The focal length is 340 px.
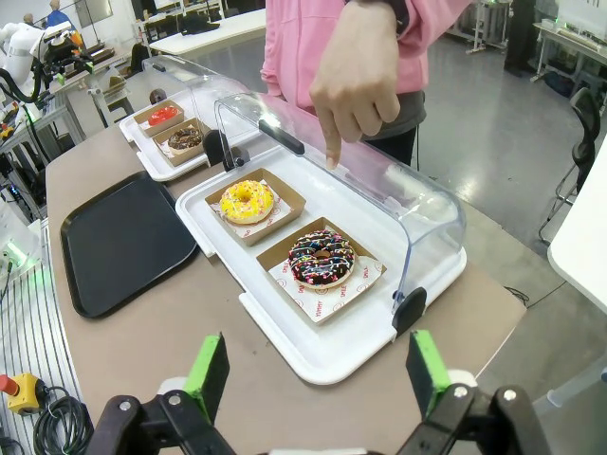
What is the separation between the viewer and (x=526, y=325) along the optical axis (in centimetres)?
117.0

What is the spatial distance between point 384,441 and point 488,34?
4.944 m

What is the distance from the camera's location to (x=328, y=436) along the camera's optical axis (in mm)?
349

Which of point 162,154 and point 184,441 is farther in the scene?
point 162,154

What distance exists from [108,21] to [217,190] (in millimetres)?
5001

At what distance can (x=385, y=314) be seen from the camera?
17.51 inches

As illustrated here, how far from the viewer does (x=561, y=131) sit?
219.9 centimetres

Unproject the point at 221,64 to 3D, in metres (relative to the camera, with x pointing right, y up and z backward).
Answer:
(-0.970, 1.993, -3.596)

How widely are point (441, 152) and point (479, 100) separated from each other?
1015 millimetres

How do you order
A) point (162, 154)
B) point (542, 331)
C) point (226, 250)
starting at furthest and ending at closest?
point (542, 331), point (162, 154), point (226, 250)

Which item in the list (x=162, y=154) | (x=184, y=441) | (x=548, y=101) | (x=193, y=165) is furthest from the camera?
(x=548, y=101)

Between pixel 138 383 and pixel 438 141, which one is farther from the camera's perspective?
pixel 438 141

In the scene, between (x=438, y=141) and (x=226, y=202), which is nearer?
(x=226, y=202)

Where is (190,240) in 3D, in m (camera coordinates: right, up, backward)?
(-0.201, -0.010, -0.581)

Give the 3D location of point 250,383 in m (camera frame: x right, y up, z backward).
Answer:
(-0.067, -0.189, -0.402)

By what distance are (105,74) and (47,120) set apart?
135.6cm

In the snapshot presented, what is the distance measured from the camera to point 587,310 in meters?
1.146

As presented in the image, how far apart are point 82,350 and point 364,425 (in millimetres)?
438

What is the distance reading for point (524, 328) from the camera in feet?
3.821

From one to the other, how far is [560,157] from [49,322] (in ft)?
9.581

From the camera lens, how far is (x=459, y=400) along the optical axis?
84mm

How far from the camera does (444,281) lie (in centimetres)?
44.6

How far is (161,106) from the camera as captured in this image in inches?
37.86
